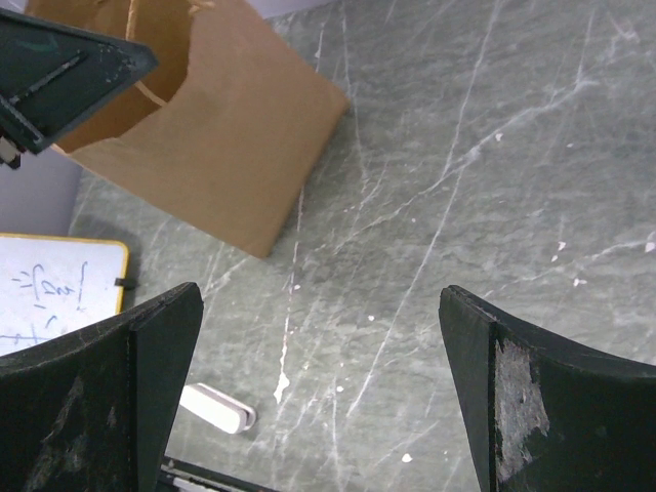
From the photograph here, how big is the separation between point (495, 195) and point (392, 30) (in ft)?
0.951

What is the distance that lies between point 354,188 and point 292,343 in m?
0.222

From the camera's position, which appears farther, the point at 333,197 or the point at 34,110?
the point at 333,197

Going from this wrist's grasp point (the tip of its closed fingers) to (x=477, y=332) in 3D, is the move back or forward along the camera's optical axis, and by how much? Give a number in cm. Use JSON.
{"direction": "back", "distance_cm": 4.0}

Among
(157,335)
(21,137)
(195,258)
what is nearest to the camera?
(157,335)

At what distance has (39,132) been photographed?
195 mm

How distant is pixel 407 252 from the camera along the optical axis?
0.495m

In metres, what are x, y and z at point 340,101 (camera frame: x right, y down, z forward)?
(0.007, -0.198, 0.563)

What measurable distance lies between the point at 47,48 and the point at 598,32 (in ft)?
1.771

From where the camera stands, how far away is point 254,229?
0.530 meters

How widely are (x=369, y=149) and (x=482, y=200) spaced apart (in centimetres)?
16.6

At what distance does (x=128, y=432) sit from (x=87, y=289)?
63.7 centimetres

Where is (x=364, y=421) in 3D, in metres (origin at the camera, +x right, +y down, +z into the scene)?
(0.034, 0.210, 0.472)

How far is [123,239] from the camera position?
70.0cm

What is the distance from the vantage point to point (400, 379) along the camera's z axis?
46.6cm

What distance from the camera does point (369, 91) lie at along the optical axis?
1.859 feet

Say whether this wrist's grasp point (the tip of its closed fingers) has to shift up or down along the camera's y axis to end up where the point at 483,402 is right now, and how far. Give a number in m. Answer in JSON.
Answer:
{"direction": "down", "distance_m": 0.025}

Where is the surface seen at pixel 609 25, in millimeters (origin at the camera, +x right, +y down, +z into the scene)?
(315, -251, 459)

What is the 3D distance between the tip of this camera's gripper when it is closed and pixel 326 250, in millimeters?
390

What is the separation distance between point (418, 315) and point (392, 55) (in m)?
0.360

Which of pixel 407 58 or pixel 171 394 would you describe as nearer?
pixel 171 394

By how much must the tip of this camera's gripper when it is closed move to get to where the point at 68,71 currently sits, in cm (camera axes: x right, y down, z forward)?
(-13.4, -10.5, 5.5)

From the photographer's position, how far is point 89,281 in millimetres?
637

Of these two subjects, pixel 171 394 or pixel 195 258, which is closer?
pixel 171 394

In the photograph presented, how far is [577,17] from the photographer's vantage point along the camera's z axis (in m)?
0.475

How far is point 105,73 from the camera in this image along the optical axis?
0.710ft

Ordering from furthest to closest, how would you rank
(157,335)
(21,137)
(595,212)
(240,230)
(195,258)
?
(195,258) → (240,230) → (595,212) → (21,137) → (157,335)
